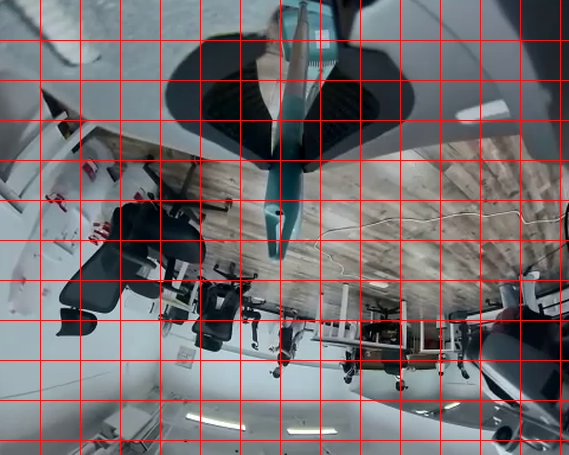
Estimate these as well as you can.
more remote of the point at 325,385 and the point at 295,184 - the point at 325,385
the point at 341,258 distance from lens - 1.65 meters
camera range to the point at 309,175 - 0.99 meters
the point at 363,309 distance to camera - 3.03 meters
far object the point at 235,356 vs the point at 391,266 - the point at 235,356
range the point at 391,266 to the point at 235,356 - 4.47 meters
